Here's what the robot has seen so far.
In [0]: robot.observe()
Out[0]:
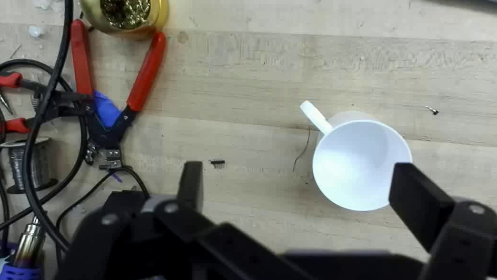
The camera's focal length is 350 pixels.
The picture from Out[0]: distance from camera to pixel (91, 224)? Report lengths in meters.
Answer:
0.102
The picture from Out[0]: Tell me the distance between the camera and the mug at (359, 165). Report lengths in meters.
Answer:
0.346
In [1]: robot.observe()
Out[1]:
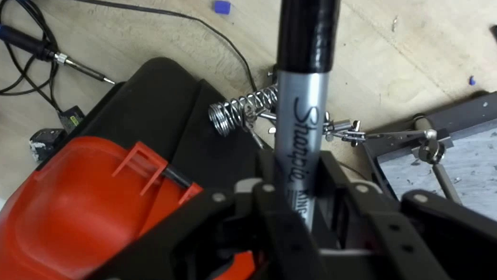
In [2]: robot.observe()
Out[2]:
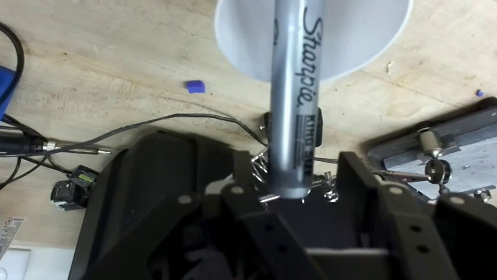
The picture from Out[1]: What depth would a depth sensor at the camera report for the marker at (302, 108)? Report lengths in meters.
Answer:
0.157
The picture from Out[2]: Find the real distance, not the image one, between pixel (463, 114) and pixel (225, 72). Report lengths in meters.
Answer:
0.249
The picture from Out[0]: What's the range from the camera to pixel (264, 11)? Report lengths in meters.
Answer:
0.337
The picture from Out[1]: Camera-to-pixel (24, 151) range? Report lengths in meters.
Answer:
0.494
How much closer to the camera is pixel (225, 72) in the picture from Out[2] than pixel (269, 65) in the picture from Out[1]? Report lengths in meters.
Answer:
0.079
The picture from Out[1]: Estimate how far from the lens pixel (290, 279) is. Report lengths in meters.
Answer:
0.077
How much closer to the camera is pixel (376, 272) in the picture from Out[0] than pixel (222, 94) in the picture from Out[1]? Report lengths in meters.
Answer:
0.321
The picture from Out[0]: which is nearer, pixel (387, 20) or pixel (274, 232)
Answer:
pixel (387, 20)
